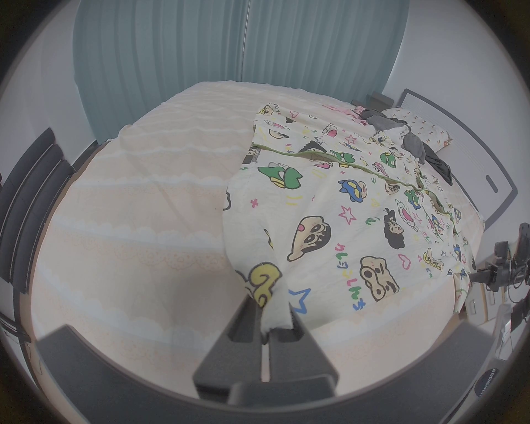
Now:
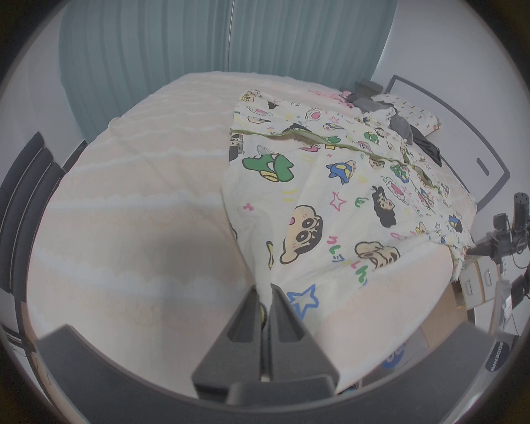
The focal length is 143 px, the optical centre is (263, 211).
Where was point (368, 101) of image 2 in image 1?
[382, 119]
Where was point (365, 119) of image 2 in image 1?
[380, 139]
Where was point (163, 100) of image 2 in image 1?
[176, 110]
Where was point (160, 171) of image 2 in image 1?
[172, 202]
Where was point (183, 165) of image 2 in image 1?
[197, 197]
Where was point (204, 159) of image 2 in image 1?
[221, 191]
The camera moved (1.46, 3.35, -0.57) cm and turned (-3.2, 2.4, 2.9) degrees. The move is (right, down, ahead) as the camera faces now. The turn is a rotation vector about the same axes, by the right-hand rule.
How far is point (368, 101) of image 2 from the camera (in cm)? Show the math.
Same point in image 1: (382, 119)
Lens distortion: too large to triangulate
Depth by eye ≈ 42.7 cm
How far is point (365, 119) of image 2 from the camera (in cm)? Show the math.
Same point in image 1: (380, 139)
Lens distortion: too large to triangulate
Depth by eye ≈ 35.1 cm
